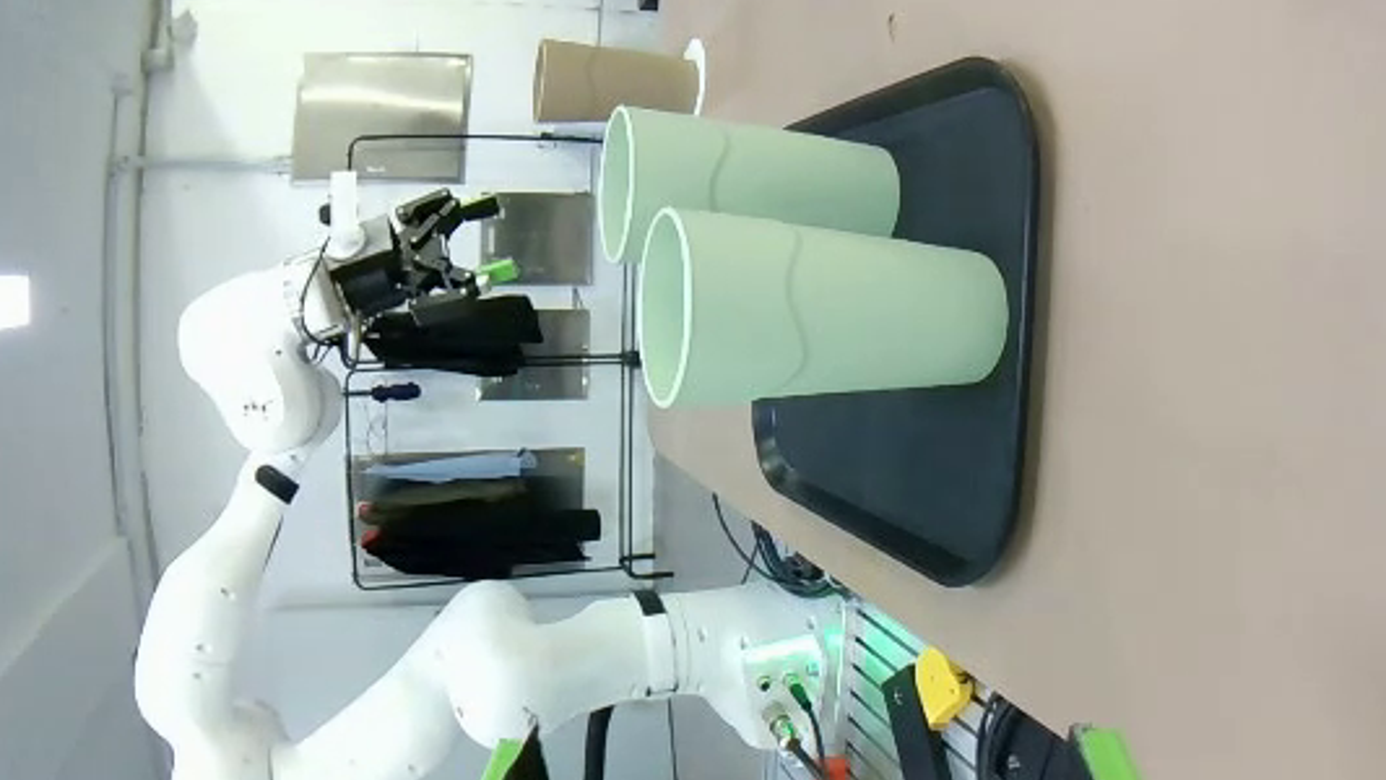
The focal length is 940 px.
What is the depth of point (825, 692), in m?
0.954
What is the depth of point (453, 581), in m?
4.025
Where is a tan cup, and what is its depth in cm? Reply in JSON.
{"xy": [583, 79], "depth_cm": 82.8}
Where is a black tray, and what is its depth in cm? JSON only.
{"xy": [914, 469], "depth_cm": 52.1}
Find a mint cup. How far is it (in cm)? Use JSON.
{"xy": [664, 157], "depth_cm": 45.2}
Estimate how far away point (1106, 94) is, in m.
0.356
